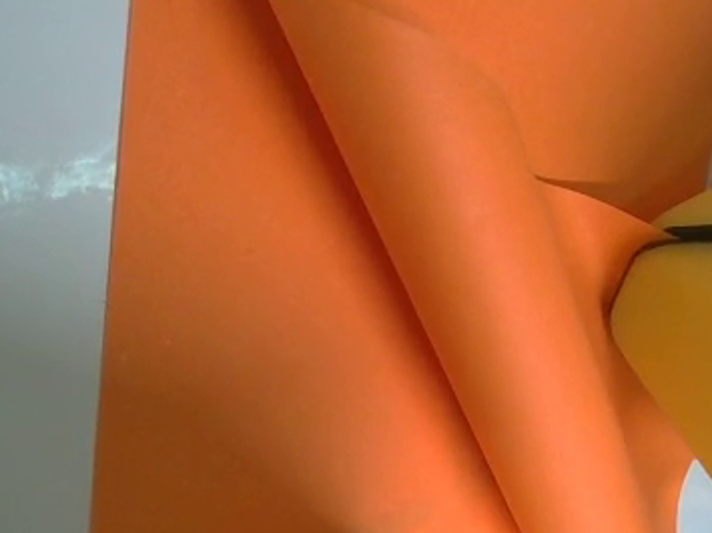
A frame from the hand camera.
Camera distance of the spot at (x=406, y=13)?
88 mm
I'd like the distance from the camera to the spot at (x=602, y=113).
113 mm
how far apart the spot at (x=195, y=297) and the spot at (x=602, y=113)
67 mm
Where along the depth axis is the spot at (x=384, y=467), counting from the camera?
92 mm
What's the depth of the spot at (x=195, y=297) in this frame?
75 mm
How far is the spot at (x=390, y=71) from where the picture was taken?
75 mm
